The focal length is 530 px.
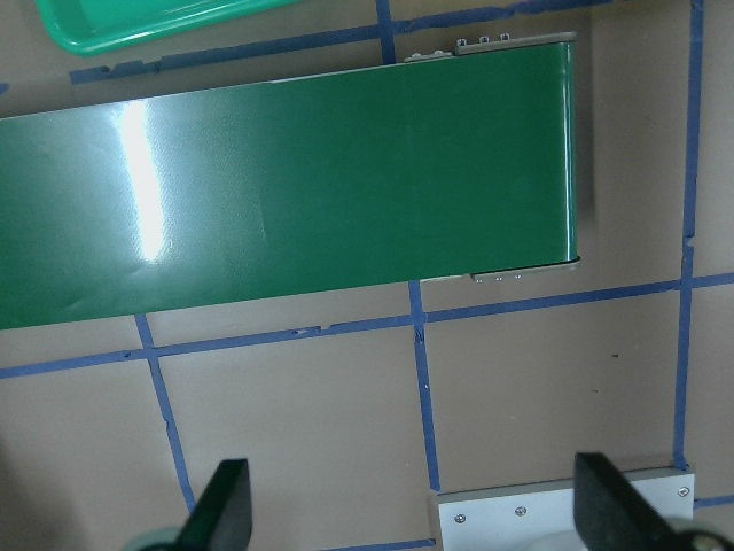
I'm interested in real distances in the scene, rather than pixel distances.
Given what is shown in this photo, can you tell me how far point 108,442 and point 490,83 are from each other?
0.470m

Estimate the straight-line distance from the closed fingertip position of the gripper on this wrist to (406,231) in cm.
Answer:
23.5

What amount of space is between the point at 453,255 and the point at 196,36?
0.843 ft

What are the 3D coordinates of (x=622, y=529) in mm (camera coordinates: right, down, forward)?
(56, 56, 117)

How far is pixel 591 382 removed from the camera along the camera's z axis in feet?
1.624

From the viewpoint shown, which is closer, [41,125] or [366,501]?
[41,125]

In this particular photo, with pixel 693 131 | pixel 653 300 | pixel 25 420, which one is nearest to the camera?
pixel 693 131

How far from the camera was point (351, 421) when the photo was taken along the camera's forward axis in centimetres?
50.8

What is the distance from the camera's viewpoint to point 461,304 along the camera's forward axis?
18.59 inches

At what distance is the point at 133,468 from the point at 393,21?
47.4cm

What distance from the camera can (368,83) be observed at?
13.78 inches

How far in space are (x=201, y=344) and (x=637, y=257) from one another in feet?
1.285

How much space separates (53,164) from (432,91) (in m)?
0.264

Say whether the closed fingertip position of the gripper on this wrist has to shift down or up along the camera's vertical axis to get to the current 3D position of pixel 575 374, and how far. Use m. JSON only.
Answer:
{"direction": "down", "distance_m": 0.034}

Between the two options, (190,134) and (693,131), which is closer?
(190,134)

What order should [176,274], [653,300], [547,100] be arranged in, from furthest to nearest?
[653,300] > [176,274] > [547,100]

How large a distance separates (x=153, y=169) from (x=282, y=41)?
5.52 inches

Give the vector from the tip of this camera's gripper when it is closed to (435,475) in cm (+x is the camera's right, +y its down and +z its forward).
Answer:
(5.3, 14.0, 36.7)

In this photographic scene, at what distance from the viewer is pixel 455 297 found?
1.543 ft

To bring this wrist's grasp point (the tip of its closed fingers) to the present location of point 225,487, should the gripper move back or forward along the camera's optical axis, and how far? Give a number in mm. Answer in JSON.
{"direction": "back", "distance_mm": 32}

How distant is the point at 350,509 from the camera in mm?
539

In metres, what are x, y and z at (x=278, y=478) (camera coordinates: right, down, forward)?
(-0.090, 0.200, 0.528)

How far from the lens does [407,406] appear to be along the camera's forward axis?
503 mm

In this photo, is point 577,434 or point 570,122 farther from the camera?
point 577,434

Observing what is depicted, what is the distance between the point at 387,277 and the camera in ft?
1.269

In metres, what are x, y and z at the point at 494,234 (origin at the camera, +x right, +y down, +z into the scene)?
(0.089, -0.029, 0.378)

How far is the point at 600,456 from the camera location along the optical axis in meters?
0.141
